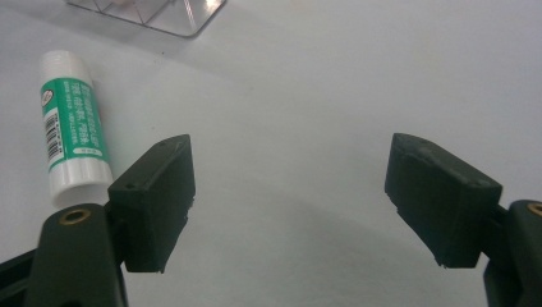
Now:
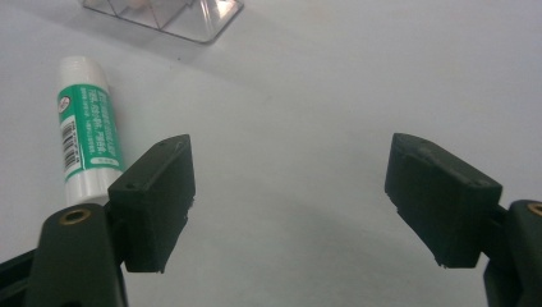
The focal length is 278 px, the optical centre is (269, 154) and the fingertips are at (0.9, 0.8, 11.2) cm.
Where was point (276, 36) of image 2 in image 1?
[259, 30]
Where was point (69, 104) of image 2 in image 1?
[52, 97]
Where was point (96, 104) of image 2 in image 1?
[79, 97]
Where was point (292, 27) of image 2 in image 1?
[274, 21]
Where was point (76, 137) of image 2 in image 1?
[58, 128]
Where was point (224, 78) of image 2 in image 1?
[207, 71]
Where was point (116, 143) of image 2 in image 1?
[100, 135]
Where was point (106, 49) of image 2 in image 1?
[90, 44]
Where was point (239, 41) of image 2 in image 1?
[222, 35]
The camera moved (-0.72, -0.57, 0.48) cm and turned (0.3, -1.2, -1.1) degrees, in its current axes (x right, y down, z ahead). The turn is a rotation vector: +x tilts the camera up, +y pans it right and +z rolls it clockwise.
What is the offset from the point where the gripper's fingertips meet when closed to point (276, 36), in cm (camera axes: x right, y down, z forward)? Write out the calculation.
In image 1: (259, 30)
Lens distortion: small
Corrected for the turn = (259, 30) rotated by (-0.3, 1.2, 1.1) degrees = (267, 32)
Parallax in x = 267 - 276 = -9 px, too small to triangulate
Depth ≈ 20.5 cm
Right of the camera = (x - centre x) × depth / focal length = (276 - 269) × 20.5 / 278 = 0.5 cm
Down from the camera = (y - centre y) × depth / focal length = (36 - 154) × 20.5 / 278 = -8.7 cm
From the fingertips = (right, down, depth) - fingertips = (0.5, -8.7, 20.5) - (0.9, 0.8, 11.2) = (-0.4, -9.5, 9.3) cm
Would closing now pinch that exact spot? no
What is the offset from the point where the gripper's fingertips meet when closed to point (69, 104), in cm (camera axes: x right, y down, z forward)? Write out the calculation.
In image 1: (52, 97)
Lens distortion: small, but there's too little parallax to triangulate reliably
Depth ≈ 14.1 cm
Right of the camera ≈ -10.3 cm
Down from the camera ≈ -2.6 cm
From the fingertips = (right, down, depth) - fingertips = (-10.3, -2.6, 14.1) - (0.9, 0.8, 11.2) = (-11.2, -3.4, 2.9) cm
Would closing now pinch that exact spot? no
